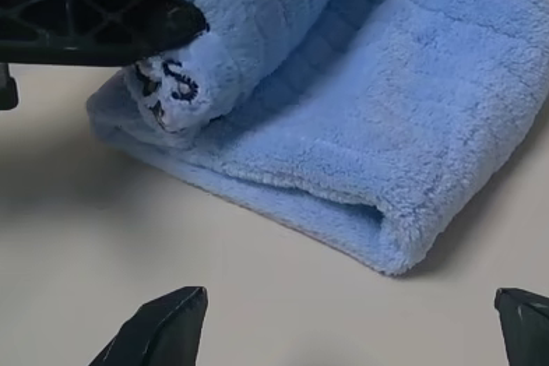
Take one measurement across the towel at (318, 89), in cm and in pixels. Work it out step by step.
Real span ≈ 13.3 cm
Edge pixels: (154, 58), (528, 129)
Span in the image = √((528 − 154)² + (129 − 58)²) = 381 px
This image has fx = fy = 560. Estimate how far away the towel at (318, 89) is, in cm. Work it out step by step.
Distance = focal length × real span / span in the image = 560 × 13.3 / 381 = 19.5 cm
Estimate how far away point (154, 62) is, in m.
0.191
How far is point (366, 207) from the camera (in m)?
0.197
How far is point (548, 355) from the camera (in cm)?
9.9
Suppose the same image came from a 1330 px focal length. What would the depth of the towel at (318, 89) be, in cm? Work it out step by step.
Distance = focal length × real span / span in the image = 1330 × 13.3 / 381 = 46.4 cm
